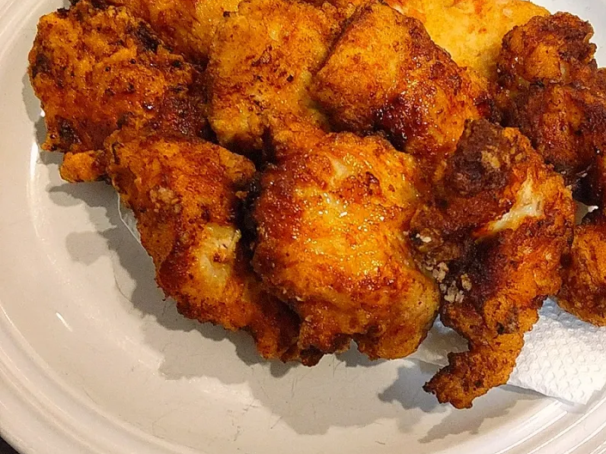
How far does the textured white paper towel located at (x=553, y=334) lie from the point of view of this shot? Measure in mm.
298 millimeters
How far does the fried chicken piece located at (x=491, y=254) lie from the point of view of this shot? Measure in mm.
270 millimeters
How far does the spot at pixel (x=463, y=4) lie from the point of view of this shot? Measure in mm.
320 millimeters
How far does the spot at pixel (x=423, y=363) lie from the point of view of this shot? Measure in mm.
300 millimeters
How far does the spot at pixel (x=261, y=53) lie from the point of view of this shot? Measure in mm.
292 millimeters
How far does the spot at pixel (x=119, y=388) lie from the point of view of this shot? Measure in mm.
293 millimeters
